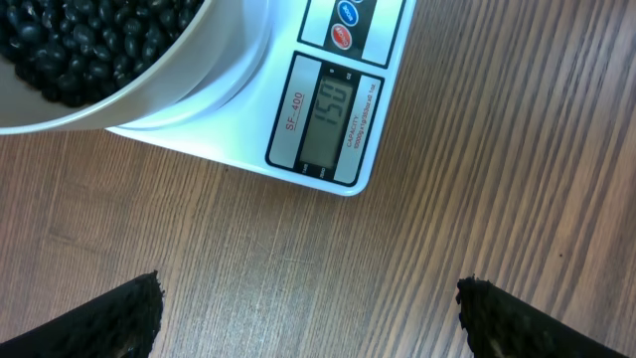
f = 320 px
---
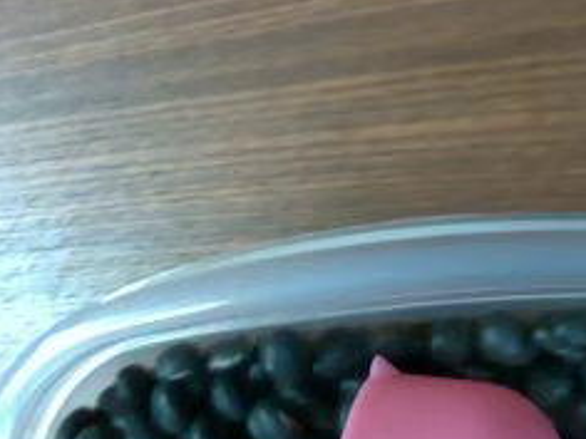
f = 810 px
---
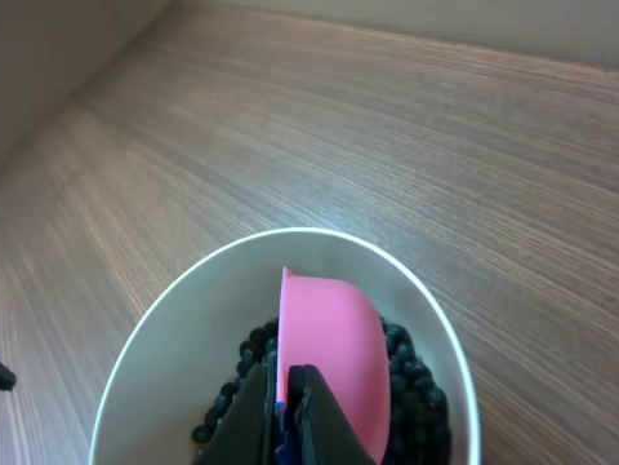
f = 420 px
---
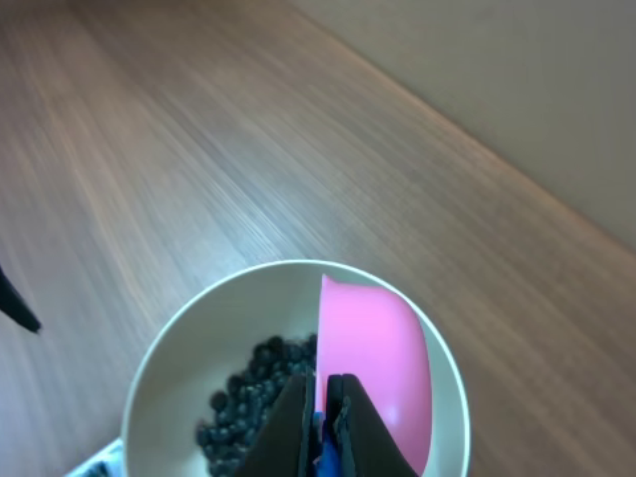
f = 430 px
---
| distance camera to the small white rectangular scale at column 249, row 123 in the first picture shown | 18.6 centimeters |
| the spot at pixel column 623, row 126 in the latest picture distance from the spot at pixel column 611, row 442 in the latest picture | 23.2 centimeters |
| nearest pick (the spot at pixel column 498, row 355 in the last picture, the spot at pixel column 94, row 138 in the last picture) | The spot at pixel column 498, row 355 in the last picture |
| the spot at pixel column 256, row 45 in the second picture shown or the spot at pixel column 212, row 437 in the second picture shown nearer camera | The spot at pixel column 212, row 437 in the second picture shown |
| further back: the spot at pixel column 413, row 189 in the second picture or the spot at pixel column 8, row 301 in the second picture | The spot at pixel column 8, row 301 in the second picture |
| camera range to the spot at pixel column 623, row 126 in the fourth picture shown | 32.7 centimeters |
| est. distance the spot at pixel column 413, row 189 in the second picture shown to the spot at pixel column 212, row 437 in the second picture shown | 7.7 centimeters |
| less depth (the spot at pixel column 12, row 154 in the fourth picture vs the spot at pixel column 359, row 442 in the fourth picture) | The spot at pixel column 359, row 442 in the fourth picture |
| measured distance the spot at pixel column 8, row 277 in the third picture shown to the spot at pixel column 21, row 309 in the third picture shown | 7.5 centimeters |
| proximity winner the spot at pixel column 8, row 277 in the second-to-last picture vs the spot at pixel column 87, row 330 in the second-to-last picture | The spot at pixel column 87, row 330 in the second-to-last picture |
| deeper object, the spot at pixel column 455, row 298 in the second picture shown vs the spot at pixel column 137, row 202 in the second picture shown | The spot at pixel column 137, row 202 in the second picture shown |
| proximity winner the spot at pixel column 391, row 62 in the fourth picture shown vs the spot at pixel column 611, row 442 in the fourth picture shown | The spot at pixel column 611, row 442 in the fourth picture shown |
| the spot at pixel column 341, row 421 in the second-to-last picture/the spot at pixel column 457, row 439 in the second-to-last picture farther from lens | The spot at pixel column 457, row 439 in the second-to-last picture |
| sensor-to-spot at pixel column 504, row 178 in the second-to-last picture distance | 29.3 centimeters |
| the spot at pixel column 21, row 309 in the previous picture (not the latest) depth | 44.2 centimeters |
